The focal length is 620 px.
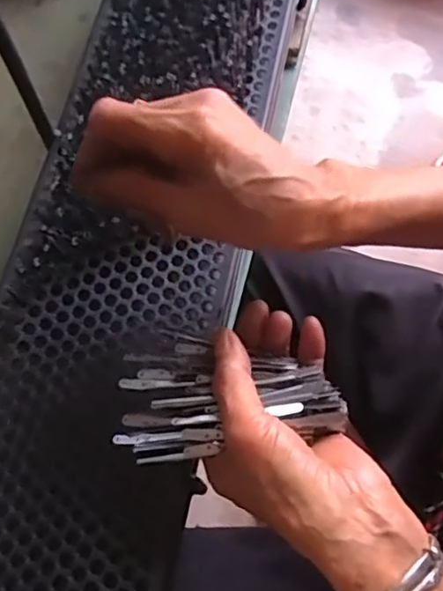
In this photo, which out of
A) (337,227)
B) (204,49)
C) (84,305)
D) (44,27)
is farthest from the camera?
(44,27)

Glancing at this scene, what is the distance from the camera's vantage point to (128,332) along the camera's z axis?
1.293ft

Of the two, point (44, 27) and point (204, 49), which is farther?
point (44, 27)

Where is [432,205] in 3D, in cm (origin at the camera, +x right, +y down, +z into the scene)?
(11.7, -4.9, 33.6)

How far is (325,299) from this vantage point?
53.5 cm

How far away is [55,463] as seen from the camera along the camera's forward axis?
36.4 centimetres

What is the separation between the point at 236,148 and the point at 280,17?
24.8 cm

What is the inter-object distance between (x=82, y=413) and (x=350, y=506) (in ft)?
0.564

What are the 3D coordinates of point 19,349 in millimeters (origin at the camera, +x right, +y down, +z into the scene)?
(-122, 33, 387)

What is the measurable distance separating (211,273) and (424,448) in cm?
20.3

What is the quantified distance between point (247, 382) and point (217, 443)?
35 mm

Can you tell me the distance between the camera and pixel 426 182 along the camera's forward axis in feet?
1.132

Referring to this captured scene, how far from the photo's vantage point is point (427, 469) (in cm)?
43.5

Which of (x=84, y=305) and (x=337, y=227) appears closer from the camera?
(x=337, y=227)

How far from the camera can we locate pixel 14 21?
57.6 cm

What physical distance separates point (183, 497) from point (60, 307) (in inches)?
5.56

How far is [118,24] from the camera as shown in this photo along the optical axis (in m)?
0.459

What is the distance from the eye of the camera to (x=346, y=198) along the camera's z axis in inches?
12.71

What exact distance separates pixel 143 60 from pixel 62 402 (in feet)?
0.797

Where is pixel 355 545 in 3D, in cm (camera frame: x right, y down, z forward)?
(5.9, 11.1, 26.7)

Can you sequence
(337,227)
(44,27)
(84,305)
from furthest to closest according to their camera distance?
(44,27), (84,305), (337,227)

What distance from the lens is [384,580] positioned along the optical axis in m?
0.262
